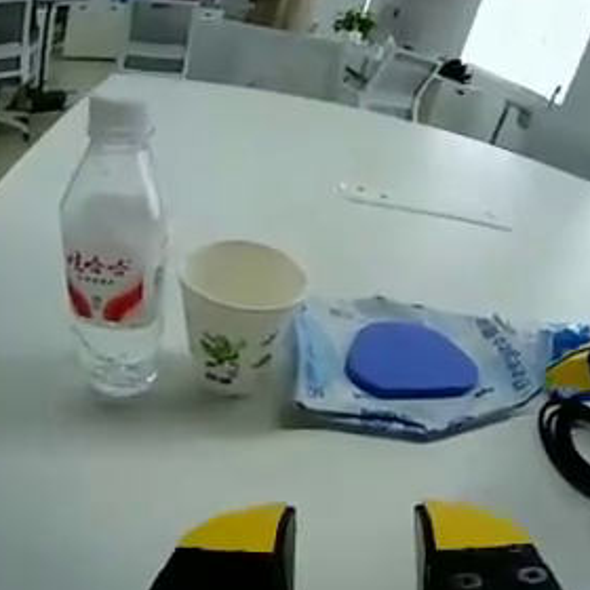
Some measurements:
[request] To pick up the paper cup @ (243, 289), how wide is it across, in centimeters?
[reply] I'd put it at 6.1cm.
